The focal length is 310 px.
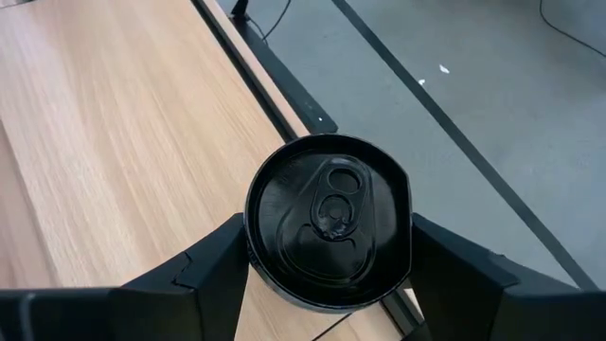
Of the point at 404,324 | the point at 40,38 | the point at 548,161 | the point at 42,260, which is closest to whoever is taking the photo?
the point at 42,260

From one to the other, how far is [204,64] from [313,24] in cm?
147.0

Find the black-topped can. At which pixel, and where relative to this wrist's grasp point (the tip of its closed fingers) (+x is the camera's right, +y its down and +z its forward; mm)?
(329, 221), offset (-2, -4, -19)

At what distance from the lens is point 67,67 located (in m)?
0.277

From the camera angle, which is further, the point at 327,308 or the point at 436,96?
the point at 436,96

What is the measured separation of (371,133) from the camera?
1.373 m

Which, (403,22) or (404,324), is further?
(403,22)

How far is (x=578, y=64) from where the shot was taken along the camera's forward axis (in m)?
1.769

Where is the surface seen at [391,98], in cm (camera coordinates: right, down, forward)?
(44.0, -35.7, 147.2)

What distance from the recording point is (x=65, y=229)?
0.224m

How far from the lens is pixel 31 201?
229 mm

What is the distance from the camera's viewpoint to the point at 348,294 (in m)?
0.086

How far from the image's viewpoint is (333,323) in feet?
0.744

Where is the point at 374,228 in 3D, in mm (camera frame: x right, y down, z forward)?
(22, 17, 92)

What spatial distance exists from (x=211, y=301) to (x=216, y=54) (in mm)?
286

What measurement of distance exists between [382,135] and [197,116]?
1200 mm

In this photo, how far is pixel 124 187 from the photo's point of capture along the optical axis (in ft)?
0.795

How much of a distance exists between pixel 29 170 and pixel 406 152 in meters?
1.317
